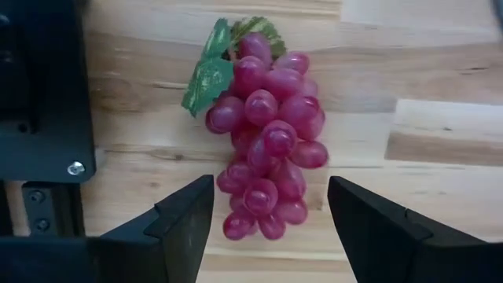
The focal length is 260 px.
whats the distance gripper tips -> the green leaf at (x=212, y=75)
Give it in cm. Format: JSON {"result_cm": 6.3}
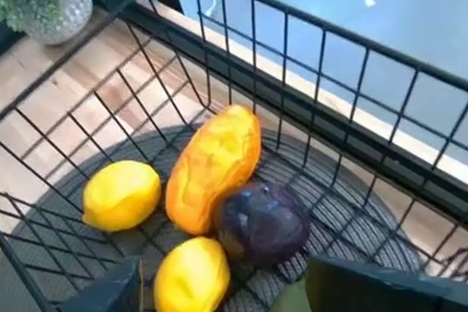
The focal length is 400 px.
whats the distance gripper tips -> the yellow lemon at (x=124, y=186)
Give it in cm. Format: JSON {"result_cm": 22.4}
